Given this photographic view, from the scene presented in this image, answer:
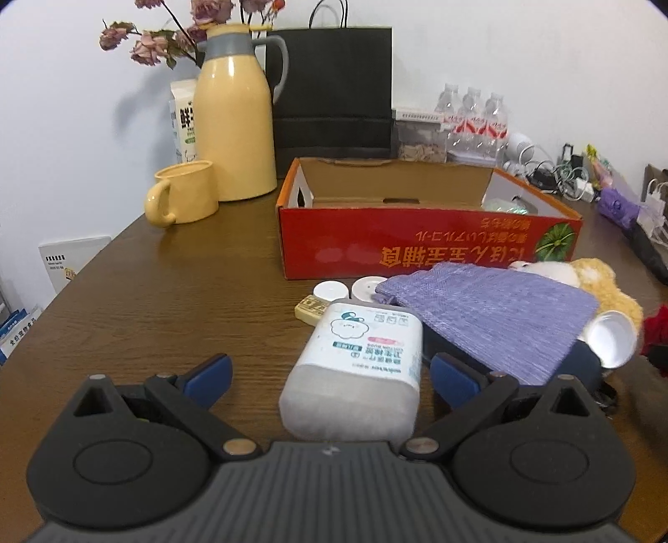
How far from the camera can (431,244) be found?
0.266 meters

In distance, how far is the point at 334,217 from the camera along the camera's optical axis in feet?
0.818

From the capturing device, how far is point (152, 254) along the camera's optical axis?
343mm

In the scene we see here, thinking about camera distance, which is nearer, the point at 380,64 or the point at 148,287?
the point at 148,287

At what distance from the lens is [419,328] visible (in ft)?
0.568

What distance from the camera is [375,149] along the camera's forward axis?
23.09 inches

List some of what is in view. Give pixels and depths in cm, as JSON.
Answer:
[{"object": "white cotton-bud box", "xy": [355, 372], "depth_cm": 14.0}, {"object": "red carton", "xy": [418, 247], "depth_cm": 26.8}, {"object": "purple knit pouch", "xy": [493, 309], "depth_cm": 17.3}, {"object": "worktop", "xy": [167, 301], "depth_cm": 26.1}]

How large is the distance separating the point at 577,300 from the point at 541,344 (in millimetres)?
52

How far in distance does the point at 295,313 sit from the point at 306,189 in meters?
0.236

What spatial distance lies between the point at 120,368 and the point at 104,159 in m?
0.788

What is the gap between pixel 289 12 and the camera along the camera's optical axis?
1.668 feet

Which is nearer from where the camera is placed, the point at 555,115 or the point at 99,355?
the point at 99,355

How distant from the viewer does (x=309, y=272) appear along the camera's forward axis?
0.280m

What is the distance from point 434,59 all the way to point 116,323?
78.3 cm

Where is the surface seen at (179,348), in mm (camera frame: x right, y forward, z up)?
(-115, 211, -52)

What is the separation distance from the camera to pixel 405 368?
0.467 feet

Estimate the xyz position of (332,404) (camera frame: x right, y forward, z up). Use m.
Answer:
(0.000, 0.129, -0.055)

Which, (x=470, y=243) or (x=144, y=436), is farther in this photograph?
(x=470, y=243)
